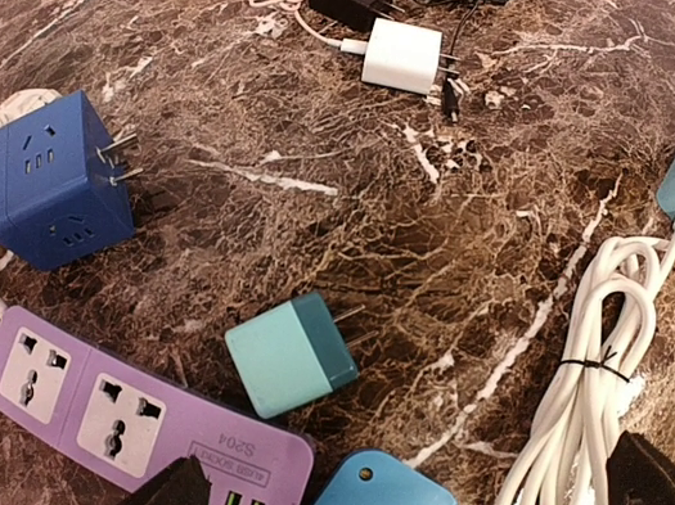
Query: Seen from the camera, is the motion right or left when the hand shifts sideways from where the purple power strip at 117,418 is to where the teal charger at 289,352 is?
Result: right
Query: Sweeping the teal charger at 289,352 closer to the white charger at 400,52: fingers go on which side of the teal charger at 289,352, right or left, in the camera view?
Result: left
Query: With x counting up from the image's left edge, would assigning the white charger at 400,52's x to the purple power strip at 117,418 by mistake give an x that is too small or too large?
Result: too large
Query: After exchanging the positions of the white charger at 400,52 and the purple power strip at 117,418, would the camera see the purple power strip at 117,418 as the more distant of the two?
Result: yes
Query: Suppose the gripper picks items starting from the bottom of the frame and working up. Which of the white charger at 400,52 or the purple power strip at 117,418 does it pick second?
Result: the white charger
Query: A helper must lay a rope straight from the camera to one object. Which requires the longest rope, the white charger at 400,52 or the purple power strip at 117,418?
Result: the white charger
